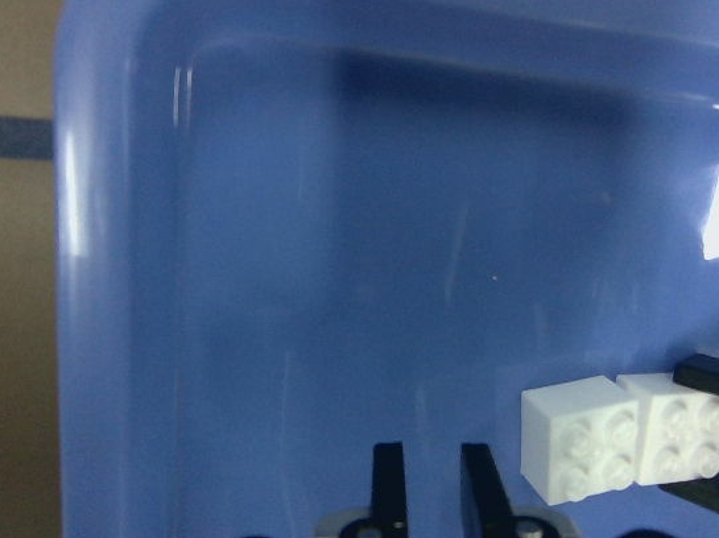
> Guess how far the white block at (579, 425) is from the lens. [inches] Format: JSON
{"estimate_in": 7.5}
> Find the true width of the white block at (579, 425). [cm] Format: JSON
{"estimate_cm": 3.6}
